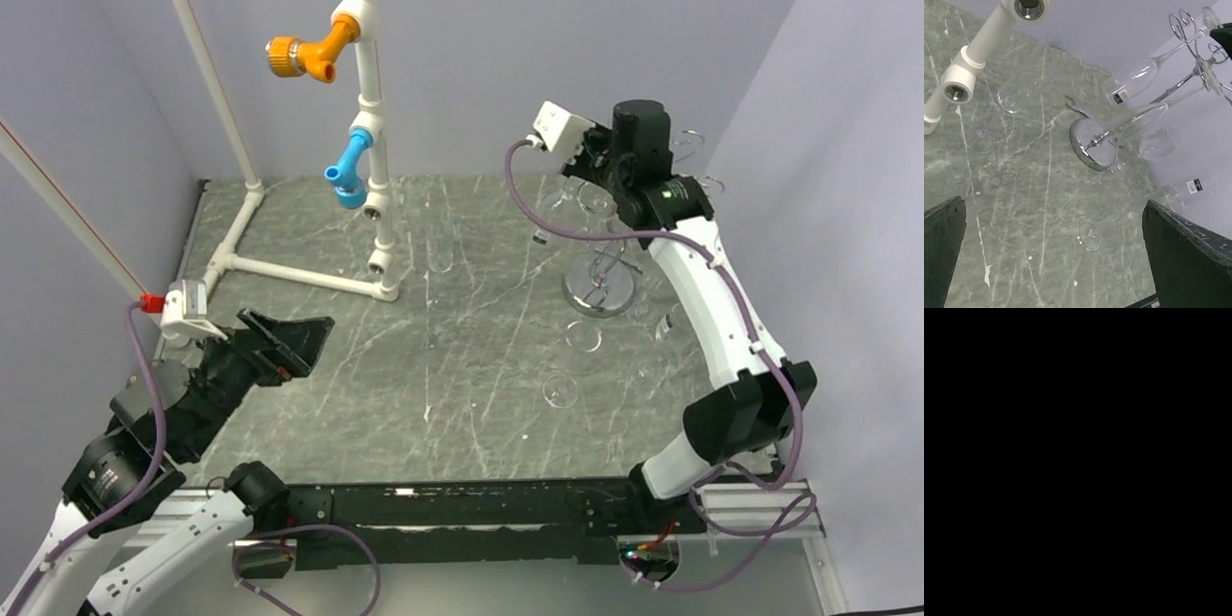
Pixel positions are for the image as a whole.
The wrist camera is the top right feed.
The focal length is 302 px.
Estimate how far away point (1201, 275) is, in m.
0.09
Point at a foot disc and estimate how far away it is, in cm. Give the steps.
Location: (1088, 234)
Endpoints: (1089, 220), (1089, 250)
Span in pixels = 250 - 220 = 30 px
Actual span ~ 6.4 cm
Distance = focal length * actual span / span in pixels = 302 * 6.4 / 30 = 64.4 cm
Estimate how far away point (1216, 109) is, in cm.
84.4
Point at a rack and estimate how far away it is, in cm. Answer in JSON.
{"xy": [1094, 143], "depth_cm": 75.9}
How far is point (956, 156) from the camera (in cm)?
51.1
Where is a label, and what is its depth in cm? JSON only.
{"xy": [1190, 189], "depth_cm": 62.5}
